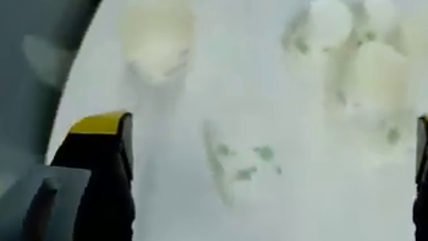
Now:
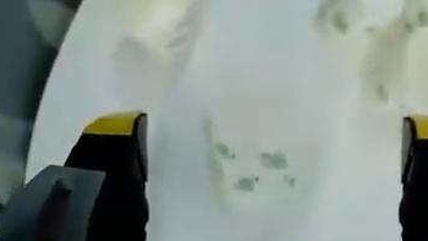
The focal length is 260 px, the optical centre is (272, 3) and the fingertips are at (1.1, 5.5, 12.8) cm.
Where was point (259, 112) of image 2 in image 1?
[245, 120]
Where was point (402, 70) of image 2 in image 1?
[355, 78]
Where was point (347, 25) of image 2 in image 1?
[308, 47]
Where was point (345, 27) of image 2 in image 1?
[306, 49]
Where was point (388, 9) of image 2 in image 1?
[339, 32]
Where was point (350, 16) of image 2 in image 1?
[309, 40]
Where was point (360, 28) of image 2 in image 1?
[318, 49]
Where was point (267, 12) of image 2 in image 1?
[242, 41]
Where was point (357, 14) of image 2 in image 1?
[315, 38]
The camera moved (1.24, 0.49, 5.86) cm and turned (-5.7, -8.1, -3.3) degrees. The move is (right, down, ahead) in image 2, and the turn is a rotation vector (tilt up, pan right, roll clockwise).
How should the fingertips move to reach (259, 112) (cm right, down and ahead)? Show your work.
Match in image 1: (245, 120)
Lens distortion: too large to triangulate
Depth by eye ≈ 21.3 cm
Right of the camera ≈ -1.1 cm
Down from the camera ≈ 9.5 cm
Offset = (right, down, depth) − fingertips = (-1.1, 9.5, 21.3) − (1.1, 5.5, 12.8) = (-2.2, 4.0, 8.5) cm
Between the fingers? no
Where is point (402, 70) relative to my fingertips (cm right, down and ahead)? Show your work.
Match in image 1: (355, 78)
Lens distortion: too large to triangulate
Depth by eye ≈ 17.5 cm
Right of the camera ≈ 9.9 cm
Down from the camera ≈ 5.0 cm
Offset = (right, down, depth) − fingertips = (9.9, 5.0, 17.5) − (1.1, 5.5, 12.8) = (8.8, -0.5, 4.7) cm
Between the fingers? no
